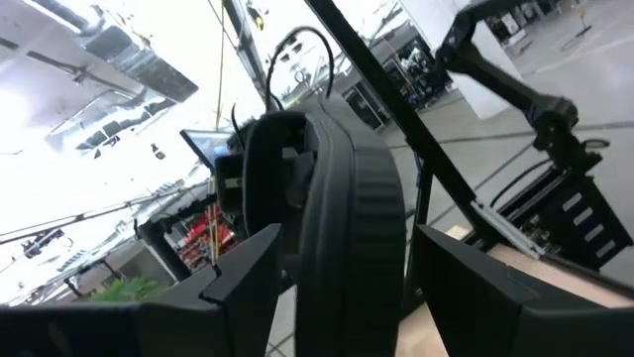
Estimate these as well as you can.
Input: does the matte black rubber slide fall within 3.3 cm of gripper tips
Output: Yep.
